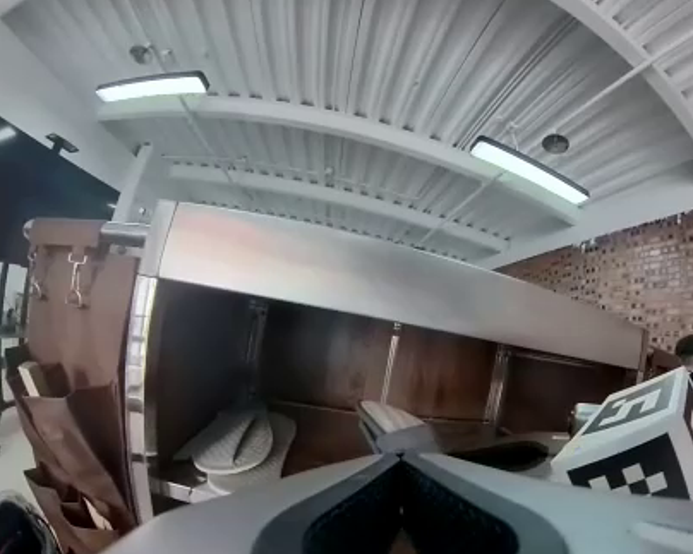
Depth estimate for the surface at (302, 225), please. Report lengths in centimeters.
It's roughly 25.3 cm from the lens.

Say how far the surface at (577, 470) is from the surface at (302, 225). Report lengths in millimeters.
Looks like 273 mm.

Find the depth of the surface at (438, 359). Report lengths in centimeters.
Close to 65.8 cm.

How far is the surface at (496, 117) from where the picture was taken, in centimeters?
Somewhere near 185.0 cm.

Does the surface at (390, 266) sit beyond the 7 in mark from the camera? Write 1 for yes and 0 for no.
1

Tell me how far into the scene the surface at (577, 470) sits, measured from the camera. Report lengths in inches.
2.6 in from the camera.

